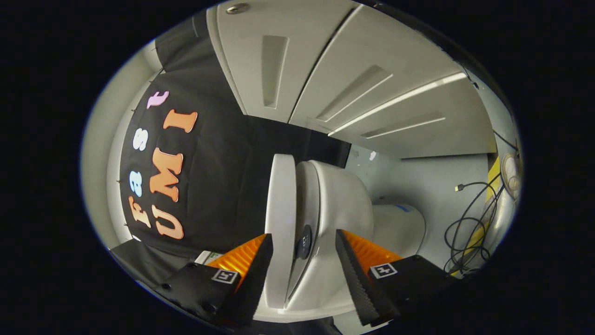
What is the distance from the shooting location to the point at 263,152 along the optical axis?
39.29 inches

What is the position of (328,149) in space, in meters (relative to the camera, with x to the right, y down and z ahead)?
(0.189, -0.206, 1.091)

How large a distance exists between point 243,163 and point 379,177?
2.728ft

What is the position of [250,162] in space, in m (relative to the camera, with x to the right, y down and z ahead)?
(-0.353, -0.086, 0.988)

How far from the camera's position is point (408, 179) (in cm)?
37.8

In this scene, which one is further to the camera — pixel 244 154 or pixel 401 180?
pixel 244 154

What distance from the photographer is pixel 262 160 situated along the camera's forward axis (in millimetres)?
1005

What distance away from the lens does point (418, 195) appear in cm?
32.7

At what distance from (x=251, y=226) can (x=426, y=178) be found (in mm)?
1138

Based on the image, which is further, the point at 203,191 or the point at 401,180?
the point at 203,191

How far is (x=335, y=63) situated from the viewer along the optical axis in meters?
0.12

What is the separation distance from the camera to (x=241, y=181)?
99.3 cm

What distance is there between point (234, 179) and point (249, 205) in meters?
0.24

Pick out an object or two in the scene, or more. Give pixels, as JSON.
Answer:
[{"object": "lid", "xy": [280, 218]}, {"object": "floor", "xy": [437, 186]}, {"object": "dark round button", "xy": [304, 242]}, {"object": "seat", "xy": [307, 204]}, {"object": "toilet", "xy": [344, 204]}]

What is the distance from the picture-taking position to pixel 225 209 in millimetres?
990

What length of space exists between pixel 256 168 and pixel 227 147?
26.2 cm

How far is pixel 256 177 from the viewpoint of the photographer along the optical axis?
1016mm
